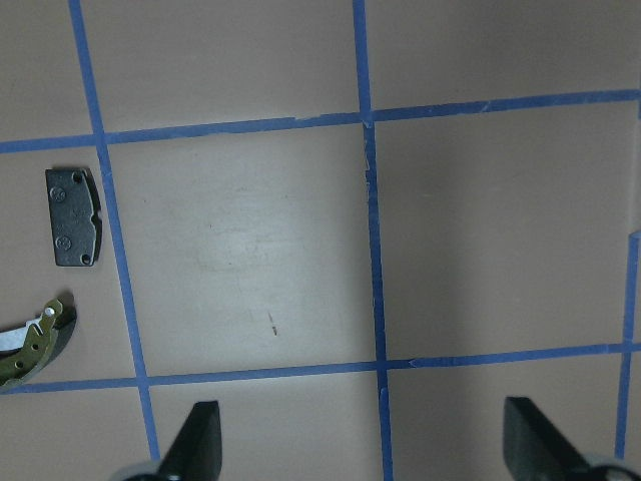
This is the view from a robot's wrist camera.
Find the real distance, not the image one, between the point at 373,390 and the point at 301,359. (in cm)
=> 7.9 centimeters.
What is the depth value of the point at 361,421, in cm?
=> 47.7 centimeters.
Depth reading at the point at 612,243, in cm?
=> 43.3 centimeters.
